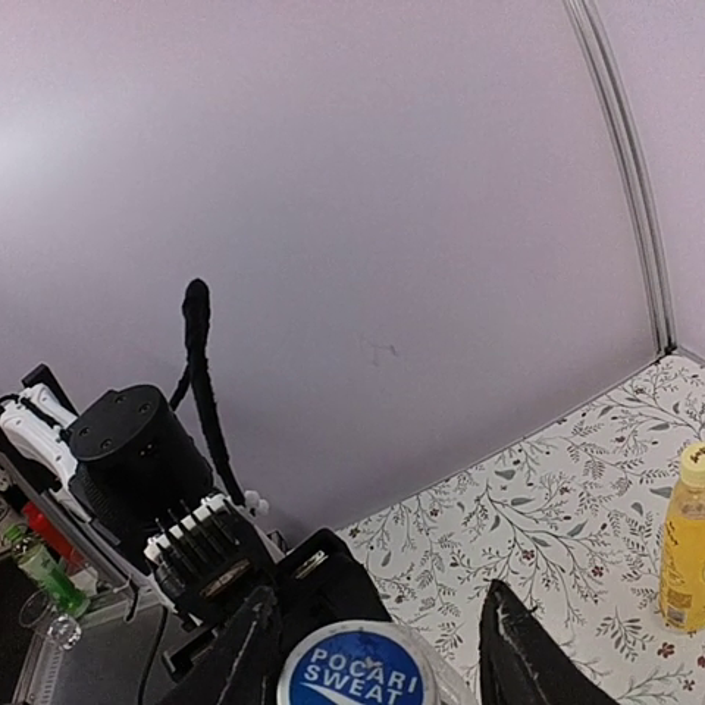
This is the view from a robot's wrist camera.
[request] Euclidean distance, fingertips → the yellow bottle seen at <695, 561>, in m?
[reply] 0.359 m.
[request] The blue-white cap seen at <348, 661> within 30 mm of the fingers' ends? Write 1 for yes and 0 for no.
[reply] 1
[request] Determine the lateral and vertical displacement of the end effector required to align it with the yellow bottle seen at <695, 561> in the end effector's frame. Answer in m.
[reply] 0.257 m right, then 0.200 m down.
